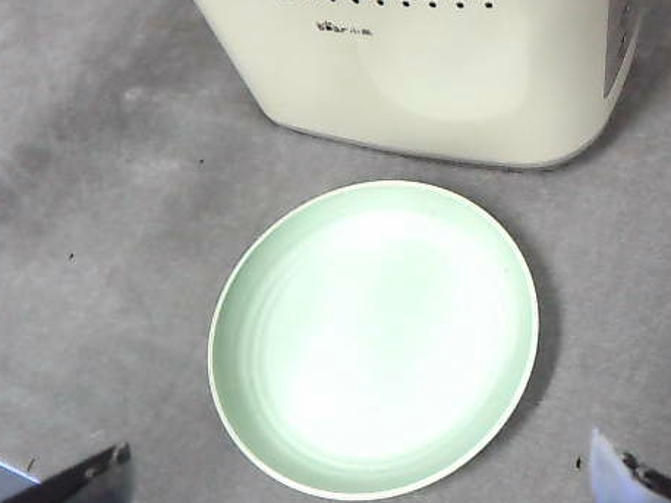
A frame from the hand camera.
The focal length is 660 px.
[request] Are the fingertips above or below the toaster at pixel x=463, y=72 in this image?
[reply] Below
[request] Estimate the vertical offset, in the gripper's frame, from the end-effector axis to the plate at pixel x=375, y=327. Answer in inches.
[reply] 2.8 down
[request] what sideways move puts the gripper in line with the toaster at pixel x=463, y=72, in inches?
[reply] 1.9 to the right
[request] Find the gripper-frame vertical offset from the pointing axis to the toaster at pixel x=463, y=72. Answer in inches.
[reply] 2.9 up
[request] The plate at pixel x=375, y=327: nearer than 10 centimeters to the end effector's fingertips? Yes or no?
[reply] No
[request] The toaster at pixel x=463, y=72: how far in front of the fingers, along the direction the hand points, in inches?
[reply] 9.9
